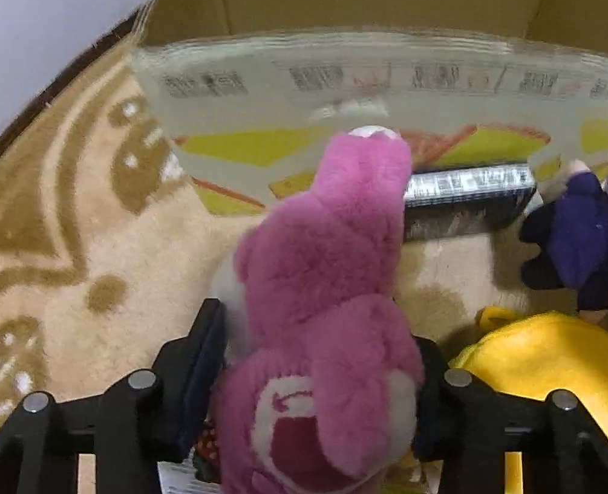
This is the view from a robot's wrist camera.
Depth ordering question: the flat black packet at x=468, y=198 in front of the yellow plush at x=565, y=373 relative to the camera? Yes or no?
No.
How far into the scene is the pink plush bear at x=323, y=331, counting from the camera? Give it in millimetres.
Around 84mm.
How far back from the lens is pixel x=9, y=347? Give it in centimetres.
Around 17.2cm.
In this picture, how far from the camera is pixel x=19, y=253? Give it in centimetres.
Around 19.9cm.
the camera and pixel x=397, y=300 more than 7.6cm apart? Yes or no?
Yes.
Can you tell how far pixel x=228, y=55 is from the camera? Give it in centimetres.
Around 9.5cm.
